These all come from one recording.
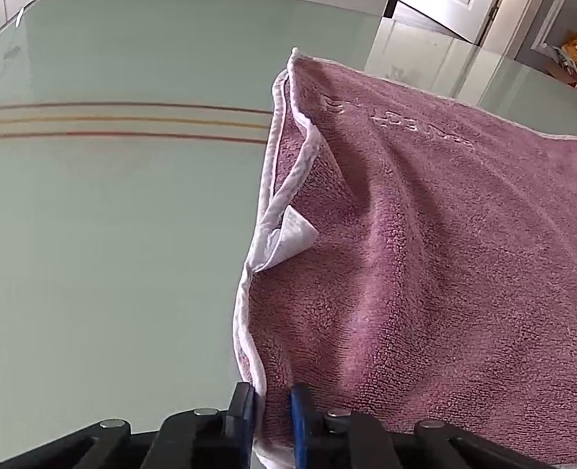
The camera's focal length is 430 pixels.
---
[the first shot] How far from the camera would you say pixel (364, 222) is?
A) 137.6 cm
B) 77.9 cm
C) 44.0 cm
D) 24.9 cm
D) 24.9 cm
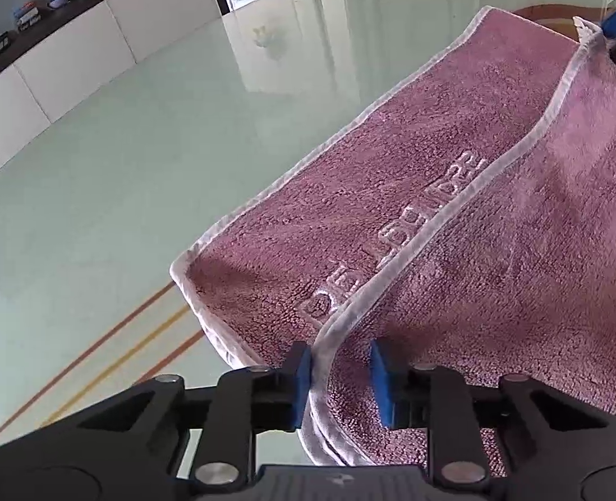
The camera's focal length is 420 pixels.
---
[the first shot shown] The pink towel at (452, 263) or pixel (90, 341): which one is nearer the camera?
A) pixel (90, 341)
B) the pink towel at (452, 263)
A) pixel (90, 341)
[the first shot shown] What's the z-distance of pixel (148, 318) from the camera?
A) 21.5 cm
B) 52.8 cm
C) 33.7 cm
A) 21.5 cm
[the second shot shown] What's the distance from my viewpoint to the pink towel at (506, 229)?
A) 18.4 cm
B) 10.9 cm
A) 18.4 cm
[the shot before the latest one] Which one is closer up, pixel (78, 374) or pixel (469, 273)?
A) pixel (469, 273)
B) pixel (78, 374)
B) pixel (78, 374)
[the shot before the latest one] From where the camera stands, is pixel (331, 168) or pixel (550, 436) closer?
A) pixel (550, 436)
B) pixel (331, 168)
A) pixel (550, 436)
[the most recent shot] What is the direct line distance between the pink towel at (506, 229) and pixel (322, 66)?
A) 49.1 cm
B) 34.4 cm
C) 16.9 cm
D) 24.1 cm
D) 24.1 cm
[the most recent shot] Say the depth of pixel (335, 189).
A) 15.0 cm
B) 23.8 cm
B) 23.8 cm
